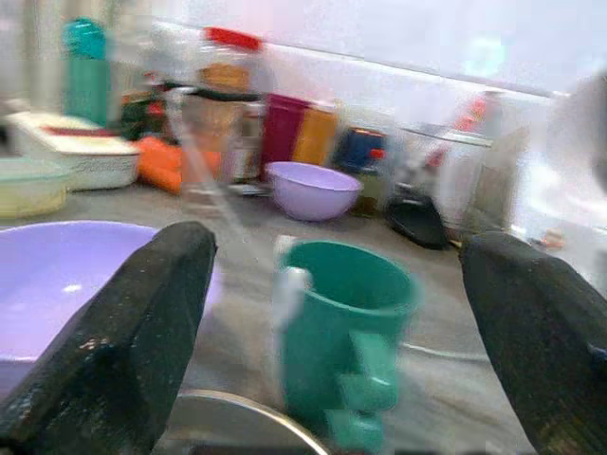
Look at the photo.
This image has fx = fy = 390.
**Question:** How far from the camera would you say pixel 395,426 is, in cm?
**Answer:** 23.6

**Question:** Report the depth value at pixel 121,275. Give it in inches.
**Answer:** 2.7

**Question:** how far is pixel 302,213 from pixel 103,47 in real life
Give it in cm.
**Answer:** 45.4

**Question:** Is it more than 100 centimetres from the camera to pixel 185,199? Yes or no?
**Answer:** No.

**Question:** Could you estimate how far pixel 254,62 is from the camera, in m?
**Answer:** 0.715

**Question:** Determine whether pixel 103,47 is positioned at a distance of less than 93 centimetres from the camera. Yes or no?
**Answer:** Yes.

